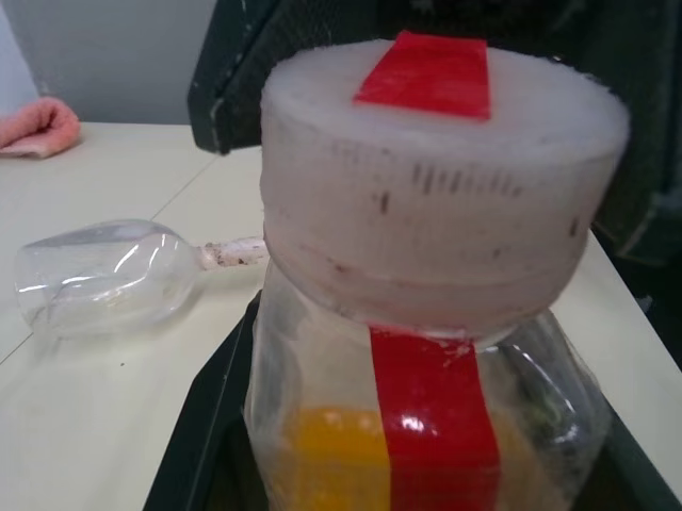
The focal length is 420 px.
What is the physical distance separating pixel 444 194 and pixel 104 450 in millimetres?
213

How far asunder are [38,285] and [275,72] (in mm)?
236

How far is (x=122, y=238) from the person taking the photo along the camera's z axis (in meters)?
0.24

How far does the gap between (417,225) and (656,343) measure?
27.2cm

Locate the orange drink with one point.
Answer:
(330,454)

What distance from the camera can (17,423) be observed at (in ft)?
0.69

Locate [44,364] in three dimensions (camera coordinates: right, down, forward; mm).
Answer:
(-173, 62, 242)

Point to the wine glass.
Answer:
[107, 272]

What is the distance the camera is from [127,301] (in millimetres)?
242

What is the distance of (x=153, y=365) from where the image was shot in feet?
0.78

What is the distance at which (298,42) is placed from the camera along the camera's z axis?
61mm

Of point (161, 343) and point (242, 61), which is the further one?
point (161, 343)

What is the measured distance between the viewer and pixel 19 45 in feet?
2.17

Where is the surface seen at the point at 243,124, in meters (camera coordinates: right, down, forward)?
(-0.014, -0.020, 0.061)

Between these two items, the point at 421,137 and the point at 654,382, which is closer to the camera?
the point at 421,137

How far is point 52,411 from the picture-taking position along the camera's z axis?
216mm

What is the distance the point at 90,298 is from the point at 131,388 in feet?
0.18

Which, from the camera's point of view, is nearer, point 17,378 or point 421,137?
point 421,137

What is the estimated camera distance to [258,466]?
0.198ft
